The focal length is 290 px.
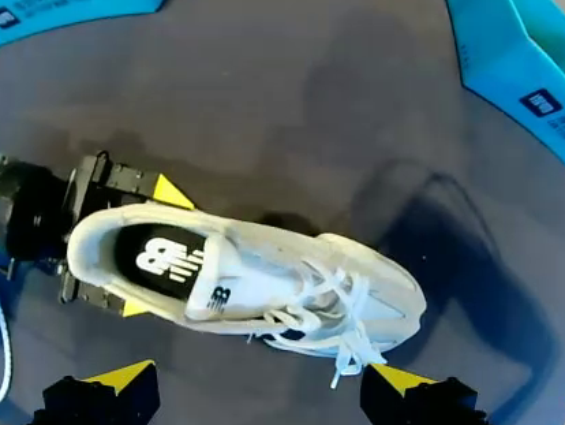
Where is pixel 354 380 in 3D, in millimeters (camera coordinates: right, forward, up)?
(81, 264, -176)

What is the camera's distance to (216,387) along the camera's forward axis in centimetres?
24.8

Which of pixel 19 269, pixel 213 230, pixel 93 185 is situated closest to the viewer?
pixel 213 230

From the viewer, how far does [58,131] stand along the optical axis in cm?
25.6

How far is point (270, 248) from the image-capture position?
7.38 inches

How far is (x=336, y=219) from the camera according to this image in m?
0.28

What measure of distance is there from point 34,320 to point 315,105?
40.7cm

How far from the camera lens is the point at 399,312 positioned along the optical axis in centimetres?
21.3

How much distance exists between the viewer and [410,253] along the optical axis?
0.28 meters

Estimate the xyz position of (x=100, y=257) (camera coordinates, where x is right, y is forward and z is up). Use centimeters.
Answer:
(-12.2, 16.4, -2.6)

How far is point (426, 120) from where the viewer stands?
30.0cm

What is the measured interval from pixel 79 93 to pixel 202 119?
0.17 meters

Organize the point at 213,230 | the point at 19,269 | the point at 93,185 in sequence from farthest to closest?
the point at 19,269 > the point at 93,185 > the point at 213,230

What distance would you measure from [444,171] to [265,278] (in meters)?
0.25

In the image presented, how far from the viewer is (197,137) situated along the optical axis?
0.27 meters

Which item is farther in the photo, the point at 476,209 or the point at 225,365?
the point at 476,209

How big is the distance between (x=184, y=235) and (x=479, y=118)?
39.2 cm

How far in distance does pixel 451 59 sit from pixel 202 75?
1.092 feet

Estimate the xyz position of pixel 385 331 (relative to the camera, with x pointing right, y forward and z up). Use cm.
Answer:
(8.7, 21.1, -9.4)

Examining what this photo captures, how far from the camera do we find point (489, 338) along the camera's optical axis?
28.8cm

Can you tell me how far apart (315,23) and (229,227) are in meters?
0.28

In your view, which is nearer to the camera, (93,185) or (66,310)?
(93,185)

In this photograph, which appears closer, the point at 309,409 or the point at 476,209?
the point at 309,409
